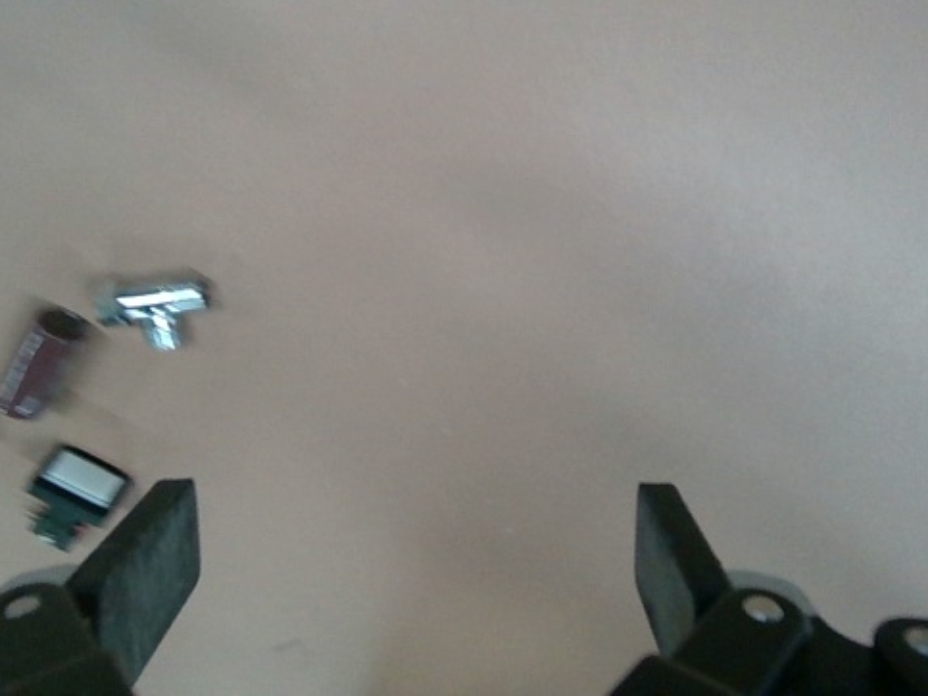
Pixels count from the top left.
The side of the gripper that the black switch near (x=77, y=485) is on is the left.
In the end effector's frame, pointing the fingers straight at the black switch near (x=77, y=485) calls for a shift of 22 cm to the left and 11 cm down.
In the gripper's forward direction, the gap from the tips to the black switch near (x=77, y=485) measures 27 cm.
